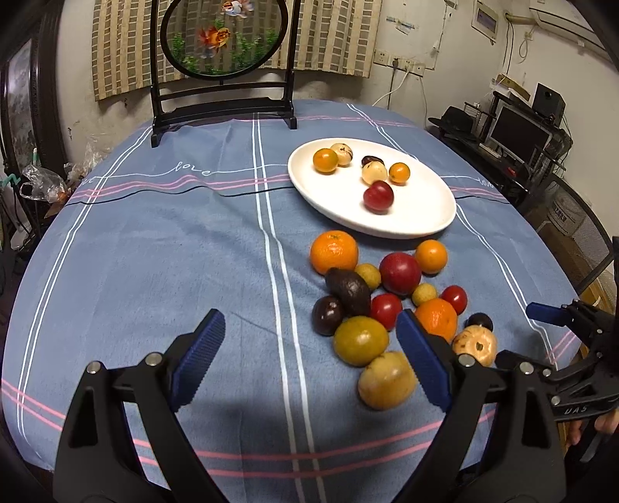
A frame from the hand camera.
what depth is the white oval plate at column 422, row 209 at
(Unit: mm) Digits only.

324

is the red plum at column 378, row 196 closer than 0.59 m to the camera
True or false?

True.

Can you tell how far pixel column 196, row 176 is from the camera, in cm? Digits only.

32.7

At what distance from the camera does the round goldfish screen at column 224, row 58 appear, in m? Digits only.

0.402

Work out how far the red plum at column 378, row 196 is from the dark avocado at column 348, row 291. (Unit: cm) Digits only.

15.5

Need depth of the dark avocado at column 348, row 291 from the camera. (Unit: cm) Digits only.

17.9

